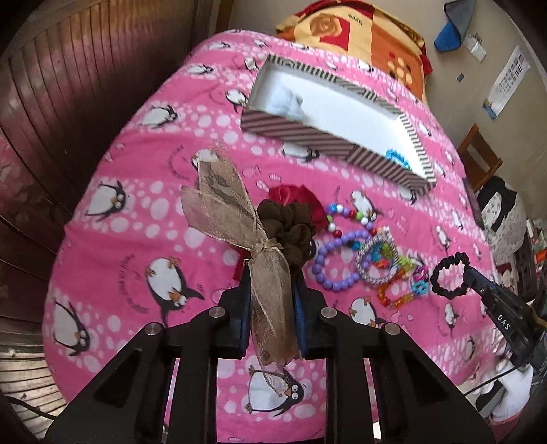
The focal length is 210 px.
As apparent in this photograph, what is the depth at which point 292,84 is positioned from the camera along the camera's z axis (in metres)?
0.33

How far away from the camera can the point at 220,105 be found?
0.26 metres

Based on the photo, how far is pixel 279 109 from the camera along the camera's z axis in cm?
22.2

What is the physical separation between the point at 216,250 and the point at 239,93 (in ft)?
0.82

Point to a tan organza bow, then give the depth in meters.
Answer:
[236,218], 0.106 meters

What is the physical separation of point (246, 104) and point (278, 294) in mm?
214

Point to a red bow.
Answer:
[297,197]

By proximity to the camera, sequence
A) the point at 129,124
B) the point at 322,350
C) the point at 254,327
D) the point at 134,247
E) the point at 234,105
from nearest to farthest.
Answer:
1. the point at 322,350
2. the point at 254,327
3. the point at 134,247
4. the point at 129,124
5. the point at 234,105

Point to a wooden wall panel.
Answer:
(68, 102)

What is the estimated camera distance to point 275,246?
4.13 inches

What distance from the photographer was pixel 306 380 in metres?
0.15

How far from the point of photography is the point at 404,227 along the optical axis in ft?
0.83

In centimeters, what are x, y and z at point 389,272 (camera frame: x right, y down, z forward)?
(13.9, 5.8, 21.6)

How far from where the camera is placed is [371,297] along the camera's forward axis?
0.20 m

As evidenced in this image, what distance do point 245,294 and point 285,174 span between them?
0.560 feet

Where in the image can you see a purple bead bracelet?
(333, 262)

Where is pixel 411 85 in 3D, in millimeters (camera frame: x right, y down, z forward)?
(479, -472, 478)

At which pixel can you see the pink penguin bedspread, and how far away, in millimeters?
(137, 218), 166 millimeters

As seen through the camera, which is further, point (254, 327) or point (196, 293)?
point (196, 293)

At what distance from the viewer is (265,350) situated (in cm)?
8.2

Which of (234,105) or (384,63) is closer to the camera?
(234,105)

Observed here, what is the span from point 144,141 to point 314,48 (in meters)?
0.52
